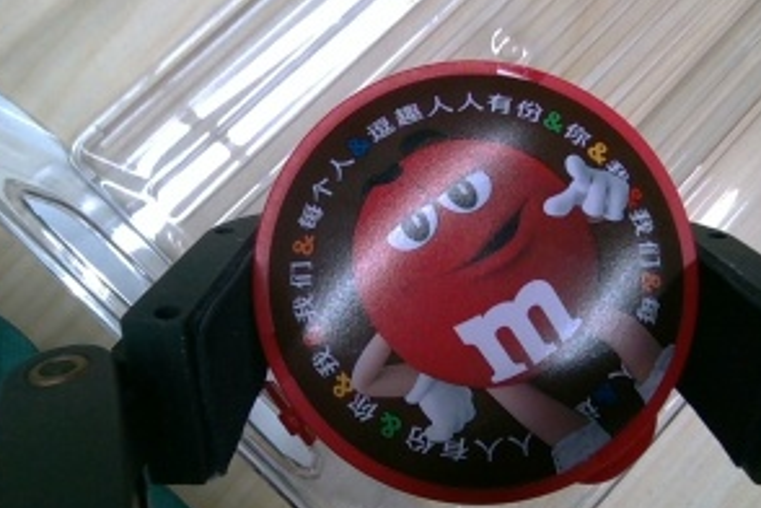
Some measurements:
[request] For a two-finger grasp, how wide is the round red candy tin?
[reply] 0.066 m
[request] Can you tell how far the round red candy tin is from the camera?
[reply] 0.083 m
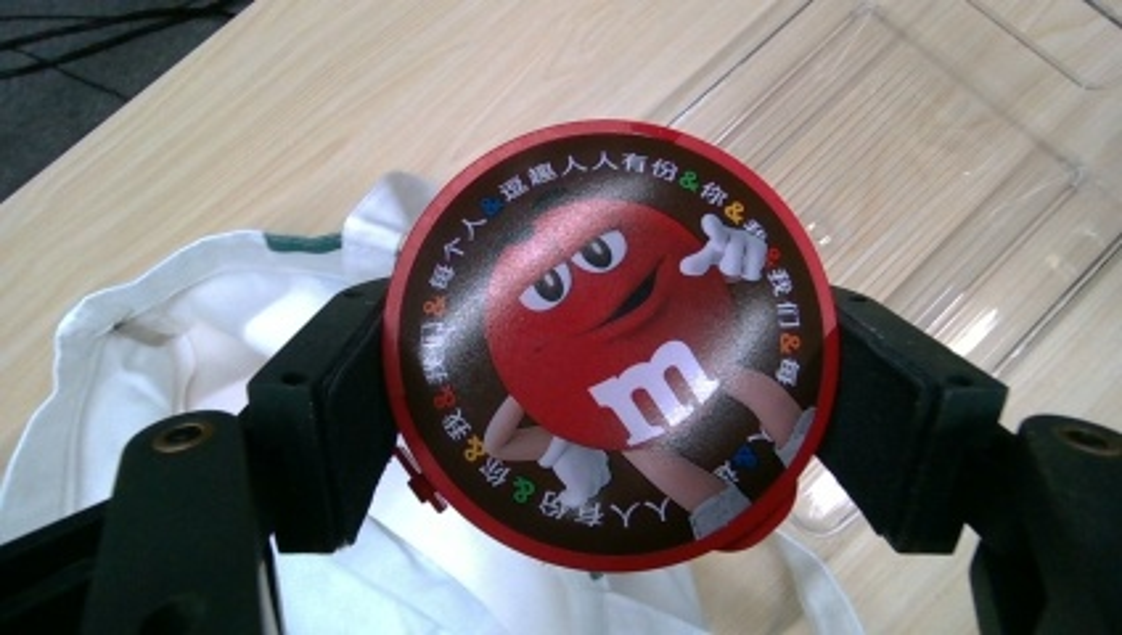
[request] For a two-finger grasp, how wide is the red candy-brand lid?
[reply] 0.067 m
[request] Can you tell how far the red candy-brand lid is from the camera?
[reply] 0.084 m
